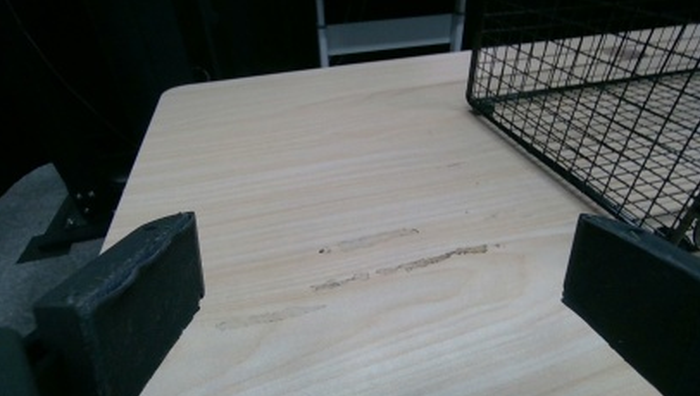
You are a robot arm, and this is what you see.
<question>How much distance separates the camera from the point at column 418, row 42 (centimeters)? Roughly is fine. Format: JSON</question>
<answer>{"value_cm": 203}</answer>
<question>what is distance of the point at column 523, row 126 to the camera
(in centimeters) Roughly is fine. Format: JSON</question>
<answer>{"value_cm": 32}</answer>
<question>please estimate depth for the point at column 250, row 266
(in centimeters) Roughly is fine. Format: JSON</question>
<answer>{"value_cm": 21}</answer>
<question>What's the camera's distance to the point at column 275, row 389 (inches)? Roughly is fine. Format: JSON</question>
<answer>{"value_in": 6}</answer>
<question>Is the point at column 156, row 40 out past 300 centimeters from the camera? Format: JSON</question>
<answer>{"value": false}</answer>
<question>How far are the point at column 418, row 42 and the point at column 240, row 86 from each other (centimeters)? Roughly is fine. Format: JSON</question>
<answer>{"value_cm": 181}</answer>
